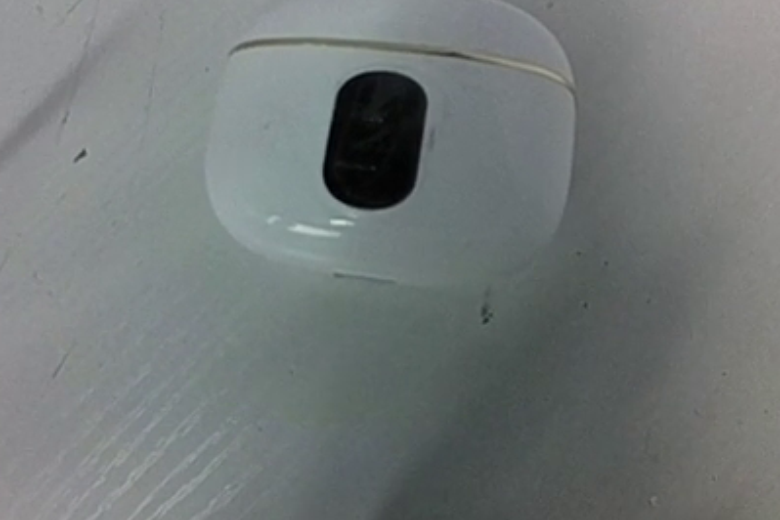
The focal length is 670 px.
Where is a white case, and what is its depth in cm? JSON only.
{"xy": [391, 131], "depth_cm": 8.7}
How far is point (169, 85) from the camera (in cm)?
11.5
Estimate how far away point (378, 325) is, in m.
0.106
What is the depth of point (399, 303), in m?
0.107
